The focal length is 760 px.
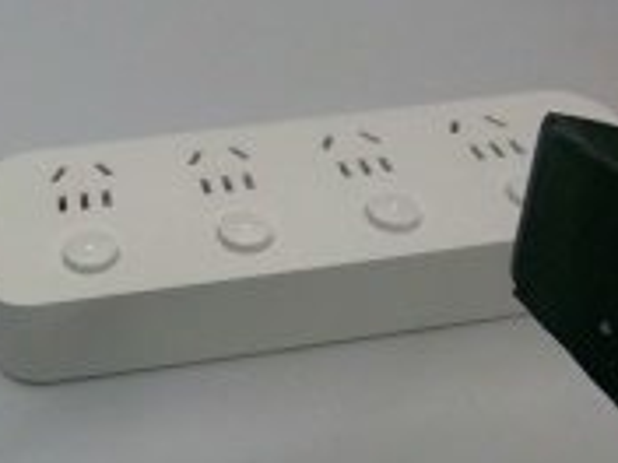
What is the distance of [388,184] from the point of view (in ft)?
0.756

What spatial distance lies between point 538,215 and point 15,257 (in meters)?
0.138

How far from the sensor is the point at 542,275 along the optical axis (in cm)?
10.4

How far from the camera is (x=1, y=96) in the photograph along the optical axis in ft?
1.010

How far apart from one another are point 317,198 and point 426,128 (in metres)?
0.052

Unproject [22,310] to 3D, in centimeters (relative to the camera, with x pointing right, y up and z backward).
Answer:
(-7.1, -2.0, -18.3)

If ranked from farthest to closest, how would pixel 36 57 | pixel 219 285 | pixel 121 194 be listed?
pixel 36 57, pixel 121 194, pixel 219 285

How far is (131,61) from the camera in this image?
33.8 centimetres

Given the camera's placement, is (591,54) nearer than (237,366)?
No

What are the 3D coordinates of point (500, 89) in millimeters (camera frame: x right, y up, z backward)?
(78, 60, -336)

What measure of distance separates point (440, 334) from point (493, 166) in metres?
0.053

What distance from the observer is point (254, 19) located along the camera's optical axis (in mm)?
375

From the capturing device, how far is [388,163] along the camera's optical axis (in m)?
0.238

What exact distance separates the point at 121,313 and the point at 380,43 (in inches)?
8.57

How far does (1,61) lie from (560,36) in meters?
0.260

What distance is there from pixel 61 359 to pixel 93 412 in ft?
0.053

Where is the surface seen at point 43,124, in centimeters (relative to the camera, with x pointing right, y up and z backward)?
(-10.7, 4.3, -29.3)

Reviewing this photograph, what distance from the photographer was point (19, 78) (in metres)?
0.319

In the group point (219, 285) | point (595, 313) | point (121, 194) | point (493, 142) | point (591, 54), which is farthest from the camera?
point (591, 54)

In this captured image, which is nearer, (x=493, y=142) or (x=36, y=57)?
(x=493, y=142)

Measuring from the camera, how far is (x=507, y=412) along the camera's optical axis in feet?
0.690

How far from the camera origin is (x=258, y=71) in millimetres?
336
